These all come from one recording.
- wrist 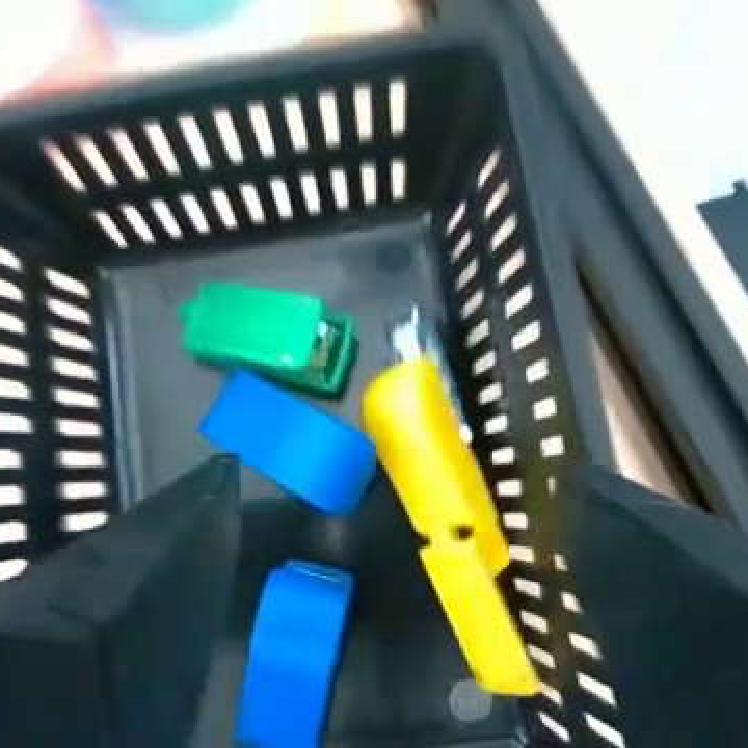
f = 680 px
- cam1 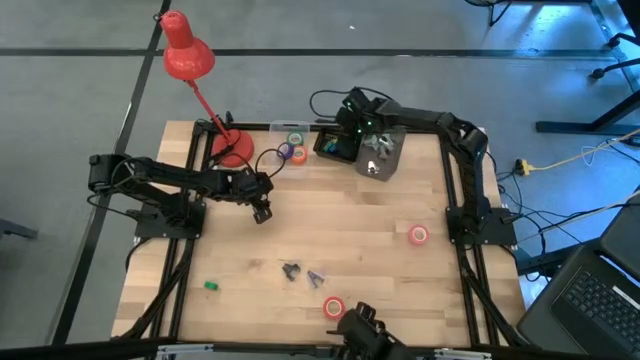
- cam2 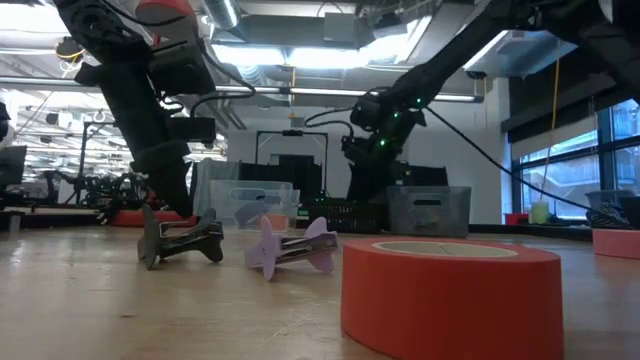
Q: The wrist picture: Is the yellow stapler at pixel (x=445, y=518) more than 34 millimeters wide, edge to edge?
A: no
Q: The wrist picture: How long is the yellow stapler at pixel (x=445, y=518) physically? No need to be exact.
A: About 74 millimeters, I think.
